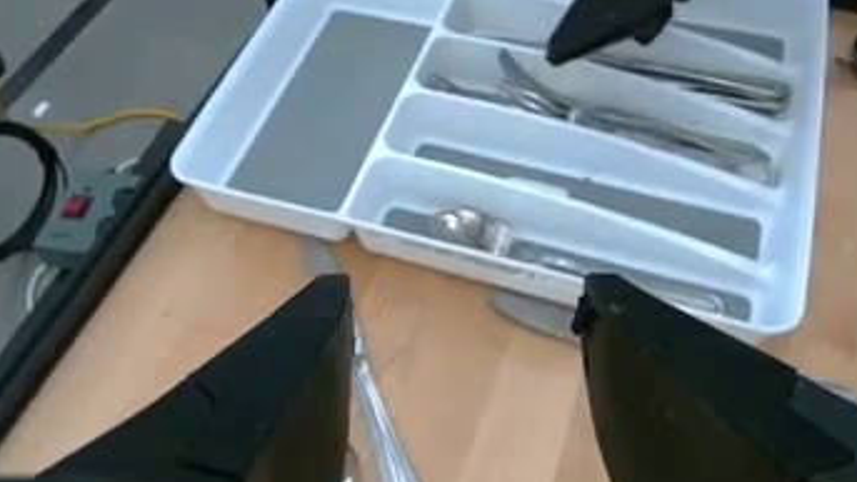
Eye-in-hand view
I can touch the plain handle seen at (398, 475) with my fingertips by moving 13 mm to the left, 243 mm down and 255 mm forward.
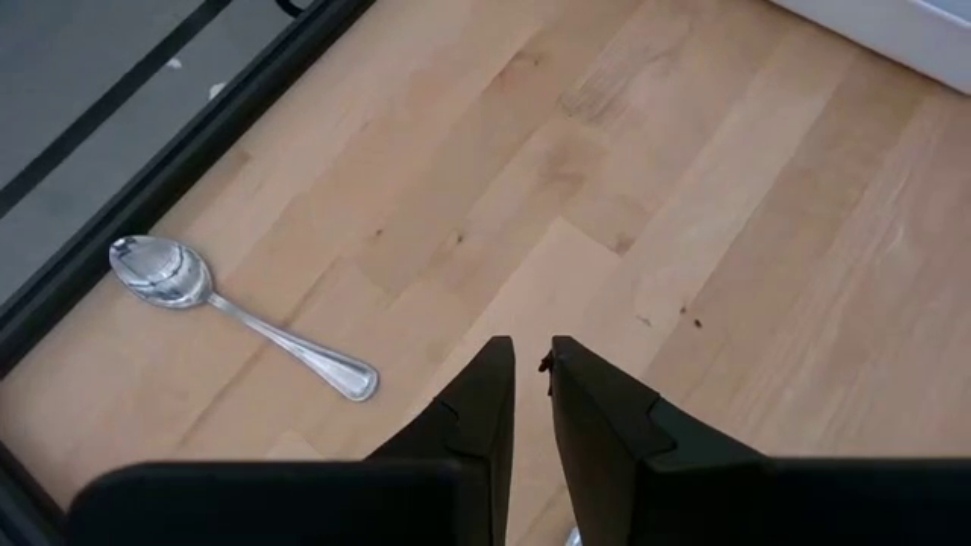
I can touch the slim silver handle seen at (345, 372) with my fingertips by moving 95 mm to the left, 94 mm down and 153 mm forward.
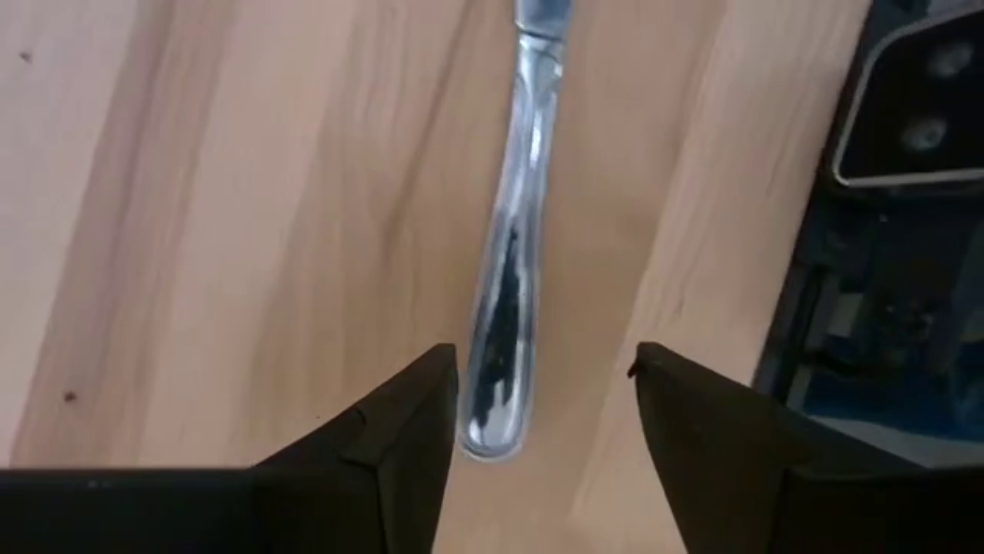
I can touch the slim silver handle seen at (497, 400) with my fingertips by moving 10 mm to the left, 21 mm down and 19 mm forward.
